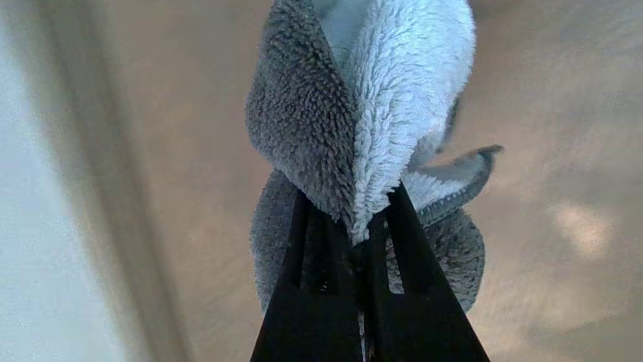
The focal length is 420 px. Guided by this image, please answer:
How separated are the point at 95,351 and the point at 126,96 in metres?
0.271

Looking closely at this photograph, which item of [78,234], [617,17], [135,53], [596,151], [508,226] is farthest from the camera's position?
[78,234]

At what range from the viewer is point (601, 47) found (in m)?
0.213

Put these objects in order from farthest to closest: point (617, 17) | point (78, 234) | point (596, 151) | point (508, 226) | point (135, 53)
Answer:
point (78, 234) > point (135, 53) > point (508, 226) > point (596, 151) > point (617, 17)

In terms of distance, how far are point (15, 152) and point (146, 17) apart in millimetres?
145

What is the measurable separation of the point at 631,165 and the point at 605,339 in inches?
5.28

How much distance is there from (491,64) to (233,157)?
20.0 centimetres

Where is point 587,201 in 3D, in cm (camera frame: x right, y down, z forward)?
(15.7, 1.2, 25.2)

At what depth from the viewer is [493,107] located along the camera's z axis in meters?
0.246

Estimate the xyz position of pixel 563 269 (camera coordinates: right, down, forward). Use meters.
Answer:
(0.158, 0.058, 0.279)

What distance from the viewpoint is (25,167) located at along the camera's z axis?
0.325 metres

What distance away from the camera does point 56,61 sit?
0.319 meters

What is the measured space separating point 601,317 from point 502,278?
0.217ft

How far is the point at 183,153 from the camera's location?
0.358m

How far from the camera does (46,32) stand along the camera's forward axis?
31.3 centimetres

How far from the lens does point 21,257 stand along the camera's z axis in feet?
1.101

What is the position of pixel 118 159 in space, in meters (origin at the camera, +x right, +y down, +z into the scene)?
(-0.186, -0.019, 0.381)

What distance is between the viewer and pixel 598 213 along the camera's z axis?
0.828 feet

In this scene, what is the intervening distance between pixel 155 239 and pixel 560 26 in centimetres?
39.5

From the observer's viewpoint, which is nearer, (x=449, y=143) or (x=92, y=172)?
(x=449, y=143)

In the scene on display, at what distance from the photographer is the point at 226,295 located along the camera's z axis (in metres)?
0.440

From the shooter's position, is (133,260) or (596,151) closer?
(596,151)

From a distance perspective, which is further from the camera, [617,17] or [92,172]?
[92,172]
